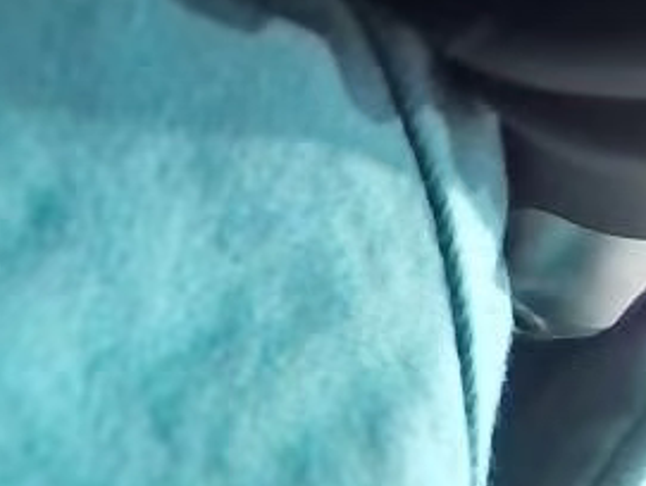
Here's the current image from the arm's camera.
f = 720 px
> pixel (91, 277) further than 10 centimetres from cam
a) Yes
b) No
b
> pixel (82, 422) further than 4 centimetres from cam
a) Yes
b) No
a
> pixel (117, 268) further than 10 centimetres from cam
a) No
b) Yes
a
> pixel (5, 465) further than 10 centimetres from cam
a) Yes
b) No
b
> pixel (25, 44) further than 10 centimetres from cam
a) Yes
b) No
b
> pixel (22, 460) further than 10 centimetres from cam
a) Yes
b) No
b
